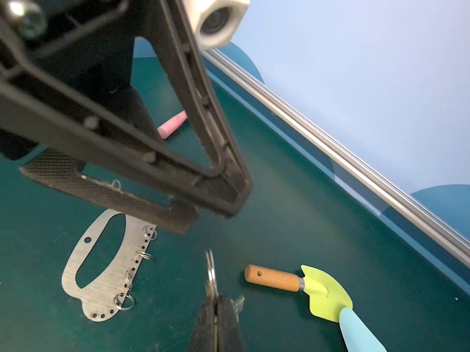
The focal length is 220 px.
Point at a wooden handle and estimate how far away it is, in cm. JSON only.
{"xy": [258, 275], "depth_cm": 31.8}
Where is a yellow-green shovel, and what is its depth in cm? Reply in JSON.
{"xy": [330, 299], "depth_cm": 33.5}
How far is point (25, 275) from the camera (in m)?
0.249
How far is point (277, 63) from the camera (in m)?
0.577
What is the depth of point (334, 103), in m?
0.517
